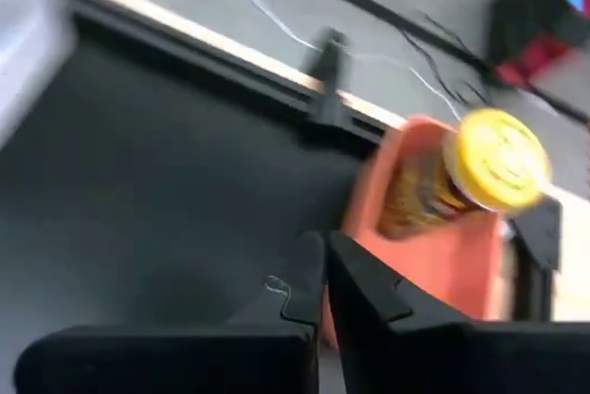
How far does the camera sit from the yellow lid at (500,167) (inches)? Estimated at 6.7 inches.
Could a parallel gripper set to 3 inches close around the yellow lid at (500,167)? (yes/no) yes
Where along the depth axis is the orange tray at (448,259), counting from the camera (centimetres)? Depth: 26.0 centimetres.
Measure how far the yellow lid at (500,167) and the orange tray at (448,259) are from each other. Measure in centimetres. approx 10.7 centimetres
